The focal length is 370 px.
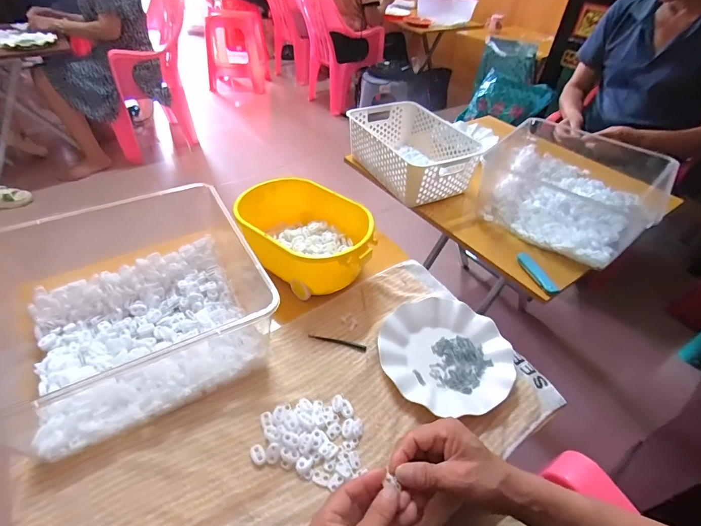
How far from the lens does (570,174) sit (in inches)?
33.39

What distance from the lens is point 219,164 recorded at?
1.857m

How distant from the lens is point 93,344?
0.506 metres

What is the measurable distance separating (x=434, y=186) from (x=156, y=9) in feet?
6.817

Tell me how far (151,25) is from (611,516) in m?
2.603

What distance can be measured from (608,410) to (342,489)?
1.131 m

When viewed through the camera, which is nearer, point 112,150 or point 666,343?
point 666,343

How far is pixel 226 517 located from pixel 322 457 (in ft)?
0.364

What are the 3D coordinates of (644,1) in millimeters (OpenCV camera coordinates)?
(802, -713, 1016)

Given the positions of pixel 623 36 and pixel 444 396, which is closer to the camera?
pixel 444 396

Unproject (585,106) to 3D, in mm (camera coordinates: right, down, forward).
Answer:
(807, -538, 1279)

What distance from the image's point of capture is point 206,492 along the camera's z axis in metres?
0.398

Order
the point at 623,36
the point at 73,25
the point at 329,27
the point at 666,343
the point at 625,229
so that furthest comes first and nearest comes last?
the point at 329,27 > the point at 73,25 > the point at 666,343 > the point at 623,36 > the point at 625,229

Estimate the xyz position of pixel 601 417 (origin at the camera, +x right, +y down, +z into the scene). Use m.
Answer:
(0.769, 0.473, 1.147)

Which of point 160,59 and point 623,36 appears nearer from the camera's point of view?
point 623,36

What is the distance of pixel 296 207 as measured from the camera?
2.299 feet

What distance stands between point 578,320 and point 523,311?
0.282 metres

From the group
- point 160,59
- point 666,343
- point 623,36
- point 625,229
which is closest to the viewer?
point 625,229

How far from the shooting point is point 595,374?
118.5 centimetres

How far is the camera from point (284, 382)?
0.494 metres

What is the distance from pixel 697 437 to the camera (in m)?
1.051

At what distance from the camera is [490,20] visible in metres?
2.256

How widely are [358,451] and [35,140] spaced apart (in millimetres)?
2407
